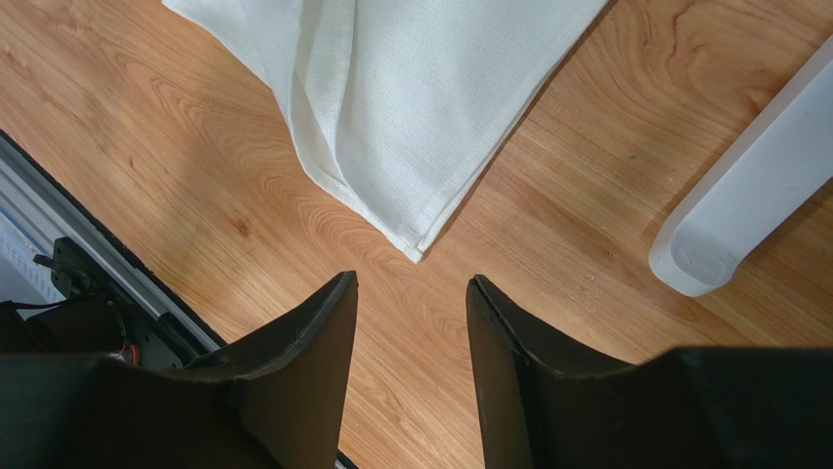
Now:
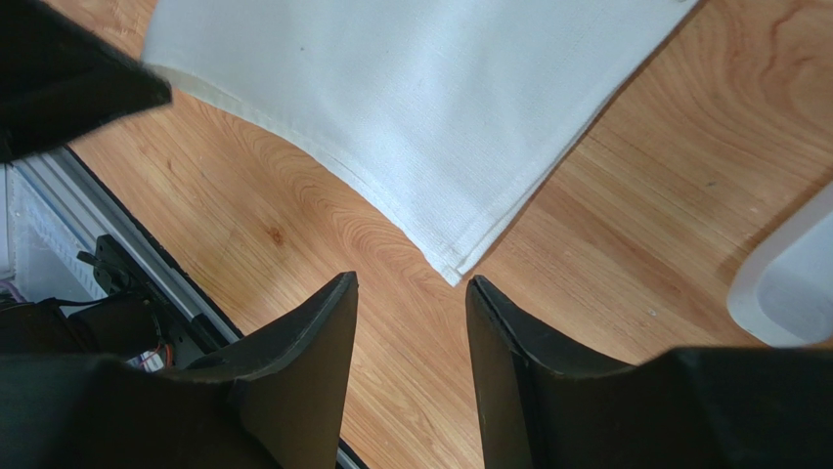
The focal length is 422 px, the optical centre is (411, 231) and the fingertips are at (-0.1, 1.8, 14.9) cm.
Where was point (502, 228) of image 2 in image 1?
[454, 205]
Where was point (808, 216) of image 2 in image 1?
[708, 180]
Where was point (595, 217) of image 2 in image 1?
[537, 192]
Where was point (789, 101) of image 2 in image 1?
[690, 82]
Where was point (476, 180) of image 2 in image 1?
[430, 162]
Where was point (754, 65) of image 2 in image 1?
[660, 52]
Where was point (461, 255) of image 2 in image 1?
[420, 234]
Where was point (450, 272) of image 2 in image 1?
[411, 251]
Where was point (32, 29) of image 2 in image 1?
out of view
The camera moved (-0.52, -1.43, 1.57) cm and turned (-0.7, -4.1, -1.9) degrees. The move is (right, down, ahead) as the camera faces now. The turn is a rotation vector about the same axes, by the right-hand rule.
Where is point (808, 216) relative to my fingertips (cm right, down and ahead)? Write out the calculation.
In image 1: (708, 180)
Lens distortion: small
Corrected for the turn = (708, 180) rotated by (0.7, 4.1, 1.9) degrees = (758, 183)
Disparity in x = 758 - 808 = -50 px
Pixels from centre = 758 - 411 = 347 px
Depth = (focal length * move right - pixels from centre * move ahead) / disparity = (422 * (-0.52) - 347 * 1.57) / (-50) = (-219.44 - 544.79) / (-50) = -764.23 / (-50) = 15.3 cm
Right of the camera = (x - centre x) * depth / focal length = (808 - 411) * 15.3 / 422 = 14.4 cm
Down from the camera = (y - centre y) * depth / focal length = (216 - 231) * 15.3 / 422 = -0.5 cm
Offset = (right, down, depth) - fingertips = (14.4, -0.5, 15.3) - (-0.1, 1.8, 14.9) = (14.5, -2.3, 0.4) cm
Between the fingers? no
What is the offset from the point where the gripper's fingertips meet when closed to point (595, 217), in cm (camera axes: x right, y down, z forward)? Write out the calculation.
In image 1: (537, 192)
Lens distortion: small
Corrected for the turn = (537, 192) rotated by (0.7, 4.1, 1.9) degrees = (572, 191)
Disparity in y = 191 - 217 = -26 px
Pixels from centre = 191 - 231 = -40 px
Depth = (focal length * move down - pixels from centre * move ahead) / disparity = (422 * (-1.43) - (-40) * 1.57) / (-26) = (-603.46 - (-62.8)) / (-26) = -540.66 / (-26) = 20.8 cm
Right of the camera = (x - centre x) * depth / focal length = (595 - 411) * 20.8 / 422 = 9.1 cm
Down from the camera = (y - centre y) * depth / focal length = (217 - 231) * 20.8 / 422 = -0.7 cm
Offset = (right, down, depth) - fingertips = (9.1, -0.7, 20.8) - (-0.1, 1.8, 14.9) = (9.2, -2.5, 5.9) cm
Between the fingers? no
